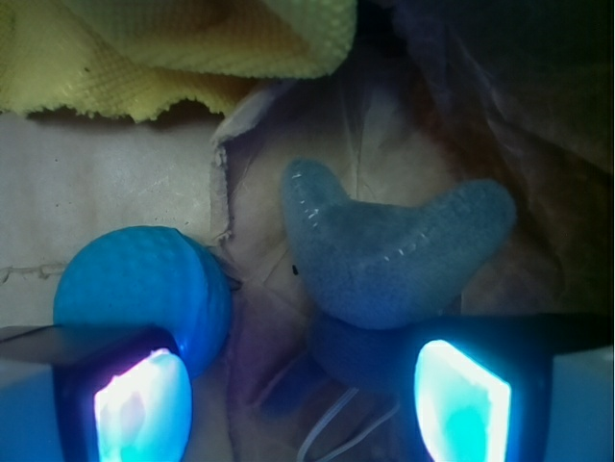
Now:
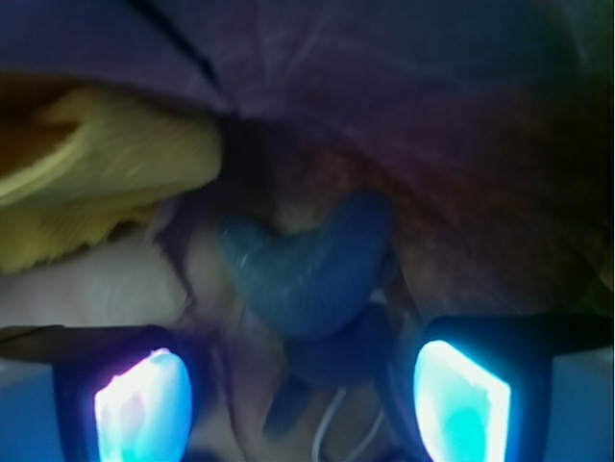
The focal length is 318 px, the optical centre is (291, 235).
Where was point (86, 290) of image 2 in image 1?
[108, 176]
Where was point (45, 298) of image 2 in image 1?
[54, 168]
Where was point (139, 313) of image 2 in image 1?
[162, 226]
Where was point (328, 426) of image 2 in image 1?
[325, 422]
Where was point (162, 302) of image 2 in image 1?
[193, 224]
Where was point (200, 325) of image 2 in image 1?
[227, 265]
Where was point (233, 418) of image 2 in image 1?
[228, 380]
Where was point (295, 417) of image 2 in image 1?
[296, 401]
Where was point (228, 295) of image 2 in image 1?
[269, 244]
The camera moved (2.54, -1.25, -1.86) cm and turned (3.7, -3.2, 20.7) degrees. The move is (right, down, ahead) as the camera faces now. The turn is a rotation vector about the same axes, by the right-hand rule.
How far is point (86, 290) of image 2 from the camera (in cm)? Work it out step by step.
In image 1: (108, 176)
Lens distortion: too large to triangulate
Depth: about 11.6 cm
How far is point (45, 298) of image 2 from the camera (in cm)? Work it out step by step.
In image 1: (54, 168)
Lens distortion: too large to triangulate
Depth: about 11.4 cm
